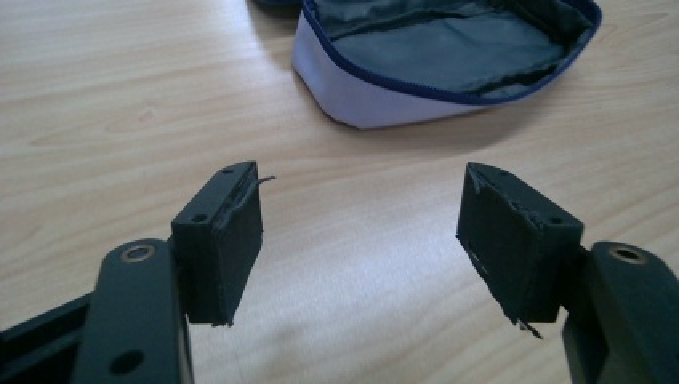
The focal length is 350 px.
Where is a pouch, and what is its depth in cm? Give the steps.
Pixel: (402, 61)
Edges: (293, 64), (570, 64)
Apparent size = 570 − 293 = 277 px
Physical size ≈ 18.3 cm
Distance = focal length × physical size ÷ apparent size = 350 × 18.3 ÷ 277 = 23.1 cm
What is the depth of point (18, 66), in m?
0.234
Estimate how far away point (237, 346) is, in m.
0.148
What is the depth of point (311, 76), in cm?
22.3
